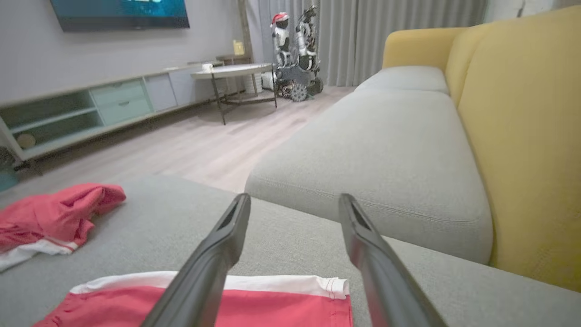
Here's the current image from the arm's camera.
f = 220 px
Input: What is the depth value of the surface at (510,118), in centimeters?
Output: It's about 41.1 centimeters away.
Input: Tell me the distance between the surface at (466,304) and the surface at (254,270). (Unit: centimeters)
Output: I'd say 24.1 centimeters.
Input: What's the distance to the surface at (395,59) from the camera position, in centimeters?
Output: Somewhere near 226.3 centimeters.
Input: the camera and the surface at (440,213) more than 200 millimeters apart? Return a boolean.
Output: true
